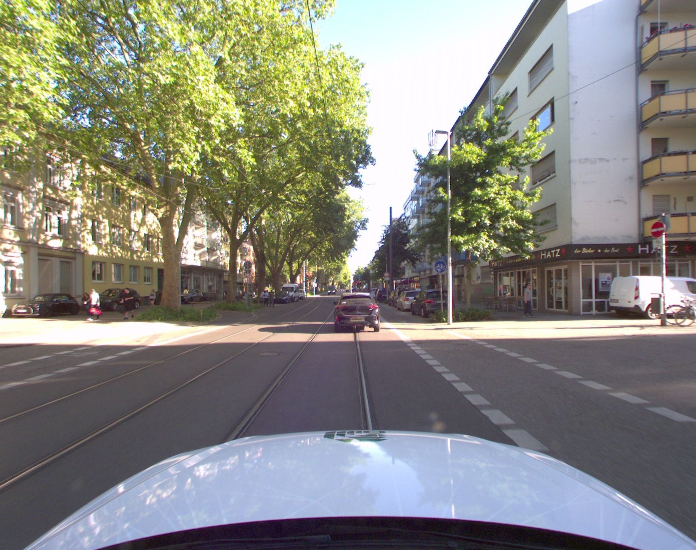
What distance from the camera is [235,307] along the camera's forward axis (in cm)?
2910

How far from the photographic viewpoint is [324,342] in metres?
11.0

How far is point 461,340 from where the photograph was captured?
1106 cm

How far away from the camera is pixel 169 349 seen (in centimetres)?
1045

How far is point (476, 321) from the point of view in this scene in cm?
1696

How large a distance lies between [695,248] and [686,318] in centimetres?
667

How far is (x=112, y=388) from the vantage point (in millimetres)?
6141

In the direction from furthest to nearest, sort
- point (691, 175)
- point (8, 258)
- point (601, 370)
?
point (8, 258) > point (691, 175) > point (601, 370)

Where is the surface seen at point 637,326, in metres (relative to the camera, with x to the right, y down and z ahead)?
(10.14, 1.80, 13.04)

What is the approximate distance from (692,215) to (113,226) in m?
40.6

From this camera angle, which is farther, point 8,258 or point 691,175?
point 8,258

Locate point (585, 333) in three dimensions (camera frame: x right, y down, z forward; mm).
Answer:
(7563, 1847, 11836)

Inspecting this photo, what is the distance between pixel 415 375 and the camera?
6624mm

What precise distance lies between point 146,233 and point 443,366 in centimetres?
3985

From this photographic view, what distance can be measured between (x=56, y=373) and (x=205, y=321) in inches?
530

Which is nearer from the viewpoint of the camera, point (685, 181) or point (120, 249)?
point (685, 181)

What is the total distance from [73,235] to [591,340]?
33896mm

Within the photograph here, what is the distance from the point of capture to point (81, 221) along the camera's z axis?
98.6ft

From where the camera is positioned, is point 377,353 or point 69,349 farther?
point 69,349

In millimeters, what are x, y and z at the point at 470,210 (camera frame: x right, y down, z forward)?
(5542, -2830, 17090)

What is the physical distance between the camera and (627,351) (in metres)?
8.38

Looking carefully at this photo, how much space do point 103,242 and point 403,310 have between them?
26.2 m

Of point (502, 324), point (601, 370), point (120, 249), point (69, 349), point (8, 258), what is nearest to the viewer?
point (601, 370)
